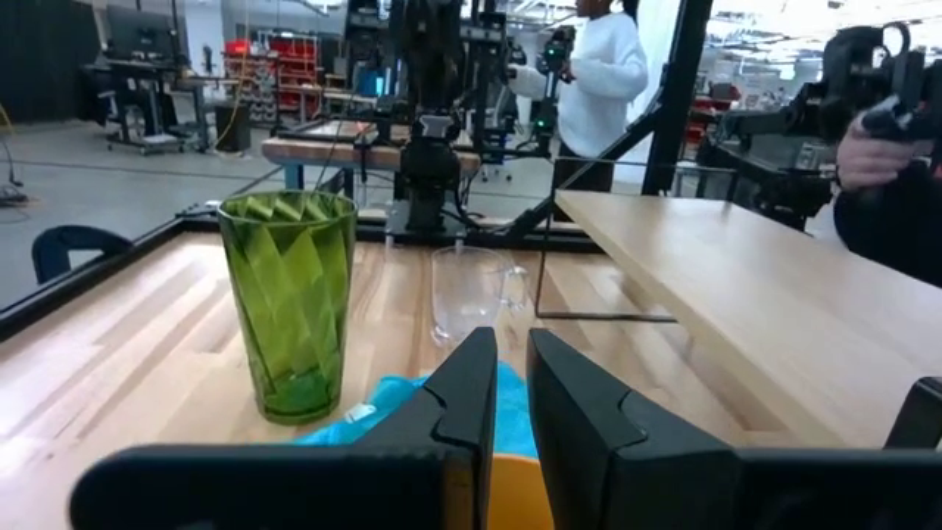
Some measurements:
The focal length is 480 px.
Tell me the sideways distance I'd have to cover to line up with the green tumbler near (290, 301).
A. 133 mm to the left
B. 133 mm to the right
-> A.
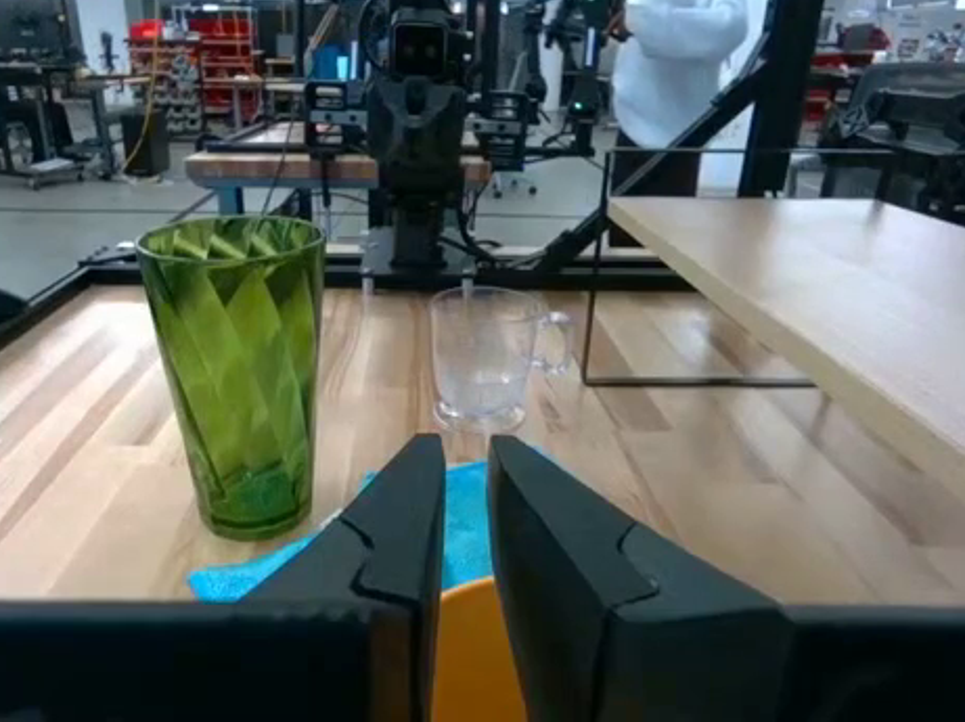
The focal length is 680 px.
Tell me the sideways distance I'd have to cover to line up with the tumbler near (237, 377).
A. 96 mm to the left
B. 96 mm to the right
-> A.
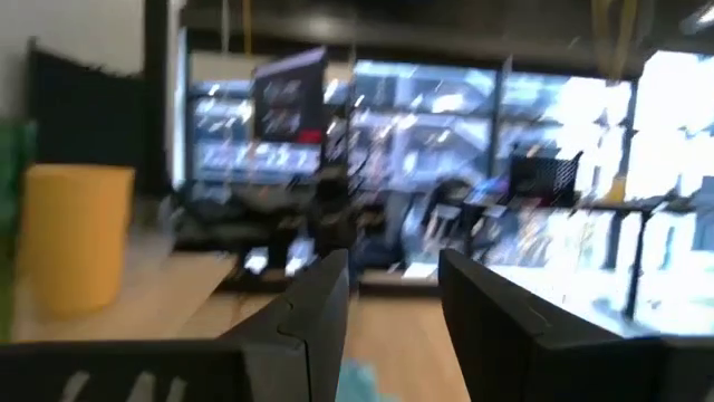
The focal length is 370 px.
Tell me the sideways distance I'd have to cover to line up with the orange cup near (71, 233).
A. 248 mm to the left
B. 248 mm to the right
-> A.
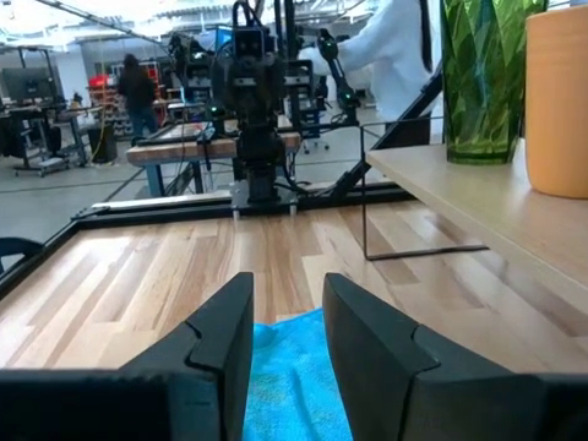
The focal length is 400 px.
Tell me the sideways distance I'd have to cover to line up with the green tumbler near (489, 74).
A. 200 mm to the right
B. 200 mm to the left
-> A.
